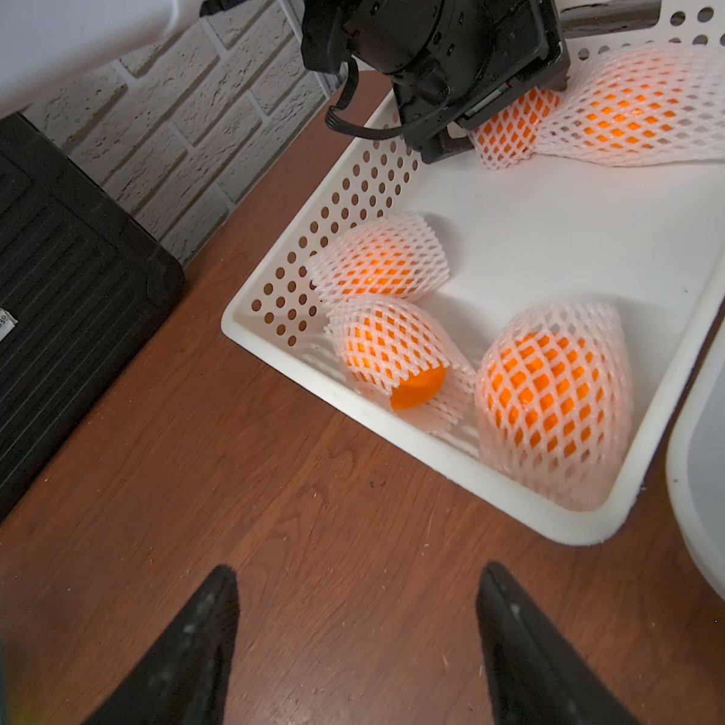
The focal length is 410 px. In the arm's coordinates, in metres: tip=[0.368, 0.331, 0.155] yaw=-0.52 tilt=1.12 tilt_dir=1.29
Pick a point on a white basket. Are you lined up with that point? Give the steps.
White basket: pixel (351, 188)
Going straight down, the gripper lands at: (488, 625)
Offset right in the picture ≈ -0.050 m
Offset up in the picture ≈ 0.283 m
Picture right, in the arm's axes = (cos(yaw), sin(yaw)) = (cos(-0.52), sin(-0.52)) = (0.868, -0.497)
Picture up, in the arm's axes = (-sin(yaw), cos(yaw)) = (0.497, 0.868)
Move = offset right × picture right + offset up × picture up = -0.050 × (0.868, -0.497) + 0.283 × (0.497, 0.868) = (0.097, 0.270) m
Goal = tip + move = (0.368, 0.331) + (0.097, 0.270) = (0.465, 0.601) m
Distance to move = √(0.097² + 0.270²) = 0.287 m
Lined up (within 0.02 m)? 0.287 ≥ 0.02, so no
